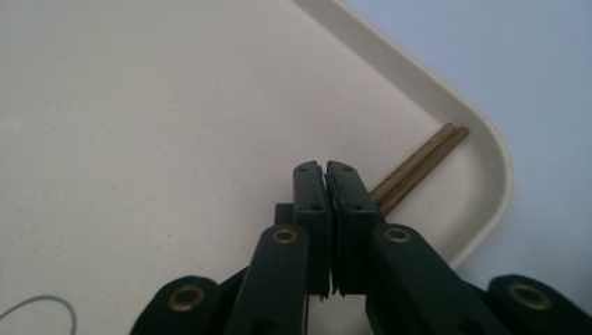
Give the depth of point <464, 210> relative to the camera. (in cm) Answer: 11.5
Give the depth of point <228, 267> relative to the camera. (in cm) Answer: 11.0
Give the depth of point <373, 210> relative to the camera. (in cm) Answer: 7.5
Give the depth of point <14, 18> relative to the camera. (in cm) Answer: 15.8
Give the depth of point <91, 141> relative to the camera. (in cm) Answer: 13.0
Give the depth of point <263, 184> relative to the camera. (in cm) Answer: 12.1
